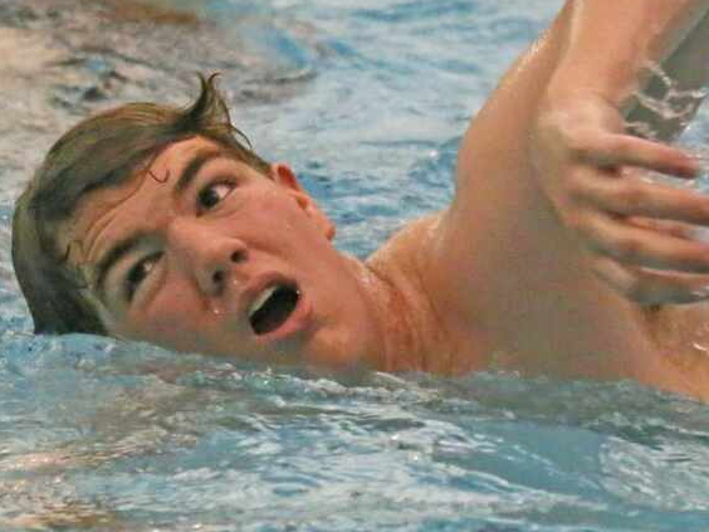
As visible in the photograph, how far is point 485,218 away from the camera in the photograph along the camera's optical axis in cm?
475

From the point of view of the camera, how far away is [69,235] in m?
5.16

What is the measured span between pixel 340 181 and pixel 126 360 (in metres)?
2.47

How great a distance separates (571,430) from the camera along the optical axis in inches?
183

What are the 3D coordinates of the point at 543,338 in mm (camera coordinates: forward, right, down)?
(4857, 233, 90)

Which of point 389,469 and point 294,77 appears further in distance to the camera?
point 294,77

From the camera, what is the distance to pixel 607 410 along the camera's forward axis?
187 inches

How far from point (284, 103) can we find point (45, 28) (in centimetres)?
54

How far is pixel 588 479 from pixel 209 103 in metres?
1.30

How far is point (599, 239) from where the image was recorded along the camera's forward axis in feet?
11.9

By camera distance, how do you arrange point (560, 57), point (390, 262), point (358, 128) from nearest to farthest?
point (560, 57)
point (390, 262)
point (358, 128)

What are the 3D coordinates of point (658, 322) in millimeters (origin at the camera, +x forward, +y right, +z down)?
(5089, 392, 73)

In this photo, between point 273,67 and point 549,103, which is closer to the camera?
point 549,103

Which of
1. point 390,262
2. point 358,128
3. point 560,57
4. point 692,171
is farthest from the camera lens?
point 358,128

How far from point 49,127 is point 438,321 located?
270cm

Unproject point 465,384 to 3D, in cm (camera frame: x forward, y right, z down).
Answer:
(499, 14, 15)

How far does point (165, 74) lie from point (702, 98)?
12.1ft

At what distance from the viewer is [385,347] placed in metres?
5.01

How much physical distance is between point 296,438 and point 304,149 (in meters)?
3.26

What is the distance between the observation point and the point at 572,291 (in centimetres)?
472

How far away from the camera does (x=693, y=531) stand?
405cm

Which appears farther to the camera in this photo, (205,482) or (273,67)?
(273,67)

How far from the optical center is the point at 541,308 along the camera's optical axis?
4799mm
